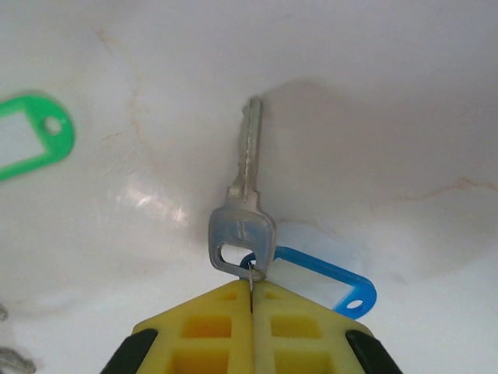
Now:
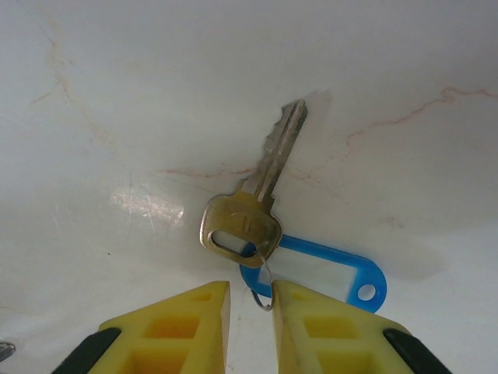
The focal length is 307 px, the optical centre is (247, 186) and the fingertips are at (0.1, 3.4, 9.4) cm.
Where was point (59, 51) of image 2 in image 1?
[138, 99]
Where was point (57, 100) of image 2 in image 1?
[128, 139]
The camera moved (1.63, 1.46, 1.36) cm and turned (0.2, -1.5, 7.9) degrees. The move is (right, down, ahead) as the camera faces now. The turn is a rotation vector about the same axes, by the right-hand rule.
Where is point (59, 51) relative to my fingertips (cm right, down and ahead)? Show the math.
Match in image 1: (138, 99)
Lens distortion: small
With the camera's turn undone = (138, 99) rotated by (-0.2, 1.5, -7.9) degrees = (136, 116)
Shift in x = 136 - 59 = 77 px
Pixels from centre = 136 - 247 = -111 px
Depth = (focal length * move right - pixels from centre * move ahead) / shift = (307 * 1.63 - (-111) * 1.36) / 77 = (500.41 - (-150.96)) / 77 = 651.37 / 77 = 8.5 cm
Right of the camera = (x - centre x) * depth / focal length = (59 - 247) * 8.5 / 307 = -5.2 cm
Down from the camera = (y - centre y) * depth / focal length = (51 - 186) * 8.5 / 307 = -3.7 cm
Offset = (right, down, depth) - fingertips = (-5.2, -3.7, 8.5) - (0.1, 3.4, 9.4) = (-5.3, -7.1, -0.9) cm
Would closing now pinch that exact spot? no
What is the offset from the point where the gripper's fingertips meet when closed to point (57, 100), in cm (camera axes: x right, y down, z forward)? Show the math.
Match in image 1: (128, 139)
Lens distortion: small
With the camera's turn undone = (128, 139) rotated by (-0.2, 1.5, -7.9) degrees = (132, 157)
Shift in x = 132 - 57 = 75 px
Pixels from centre = 132 - 247 = -115 px
Depth = (focal length * move right - pixels from centre * move ahead) / shift = (307 * 1.63 - (-115) * 1.36) / 75 = (500.41 - (-156.4)) / 75 = 656.81 / 75 = 8.8 cm
Right of the camera = (x - centre x) * depth / focal length = (57 - 247) * 8.8 / 307 = -5.4 cm
Down from the camera = (y - centre y) * depth / focal length = (100 - 186) * 8.8 / 307 = -2.5 cm
Offset = (right, down, depth) - fingertips = (-5.4, -2.5, 8.8) - (0.1, 3.4, 9.4) = (-5.5, -5.9, -0.6) cm
Would closing now pinch that exact spot? no
